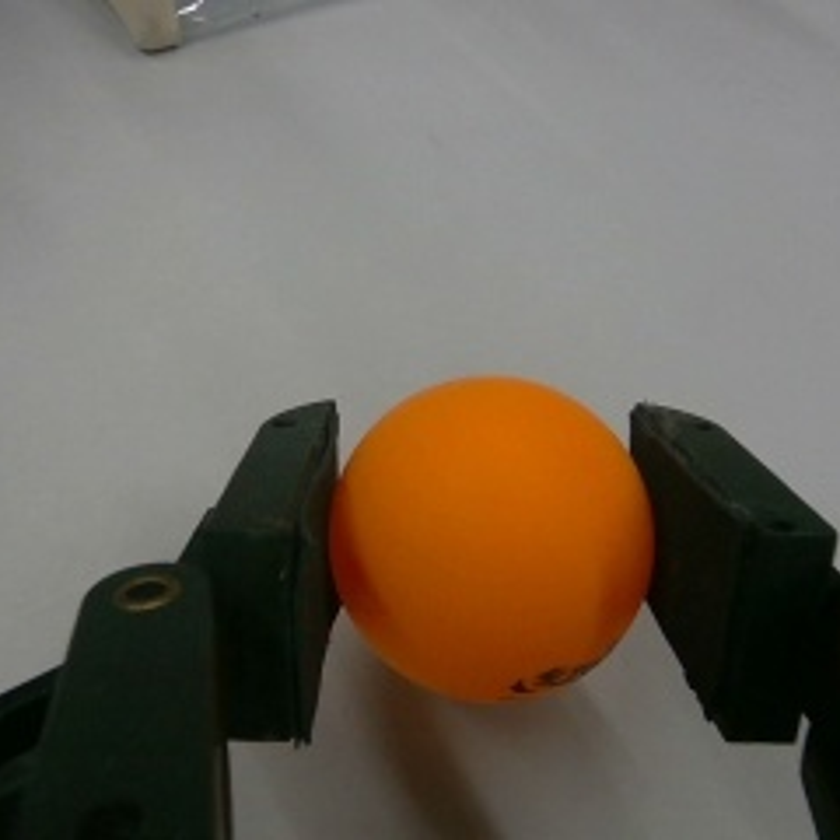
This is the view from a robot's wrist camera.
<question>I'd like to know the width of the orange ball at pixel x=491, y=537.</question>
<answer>3.4 cm wide.</answer>
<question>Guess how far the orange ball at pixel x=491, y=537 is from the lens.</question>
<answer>Its depth is about 7.1 cm.</answer>
